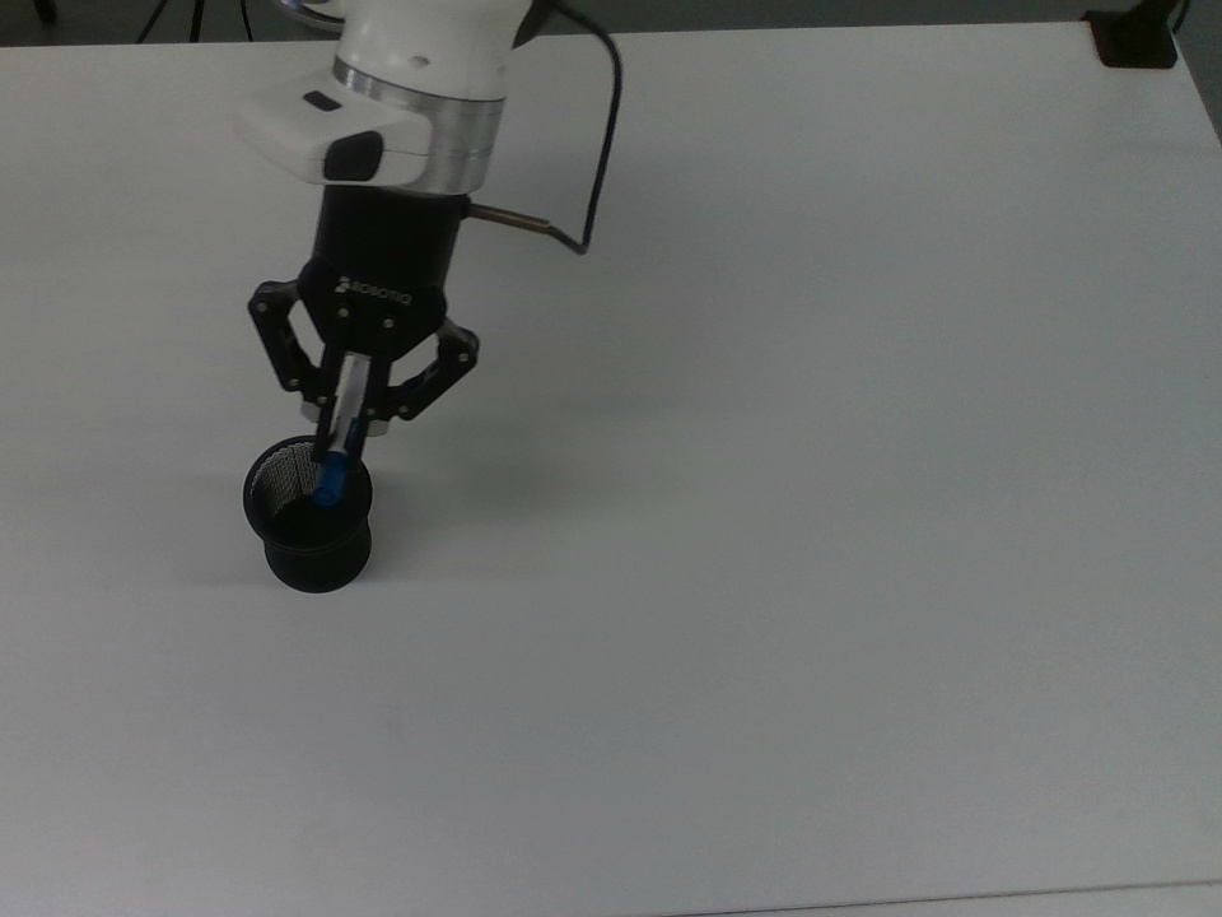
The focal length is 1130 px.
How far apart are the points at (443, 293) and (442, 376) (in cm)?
4.7
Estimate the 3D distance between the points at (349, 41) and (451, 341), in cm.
16.8
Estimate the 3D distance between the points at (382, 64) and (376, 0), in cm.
2.8
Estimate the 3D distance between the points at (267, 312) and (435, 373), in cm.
9.8
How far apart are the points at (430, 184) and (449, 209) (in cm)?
2.6
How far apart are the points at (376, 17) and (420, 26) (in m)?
0.023
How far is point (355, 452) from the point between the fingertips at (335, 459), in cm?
2.1
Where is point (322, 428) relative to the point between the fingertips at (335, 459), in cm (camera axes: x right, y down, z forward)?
-0.5, -1.8, -2.2
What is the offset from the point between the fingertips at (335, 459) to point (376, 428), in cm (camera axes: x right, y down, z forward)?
2.5, -1.8, -2.0
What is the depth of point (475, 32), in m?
0.522
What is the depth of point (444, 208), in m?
0.572
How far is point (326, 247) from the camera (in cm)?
58.6
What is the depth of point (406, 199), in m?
0.570
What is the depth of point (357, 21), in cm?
53.5
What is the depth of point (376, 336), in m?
0.615
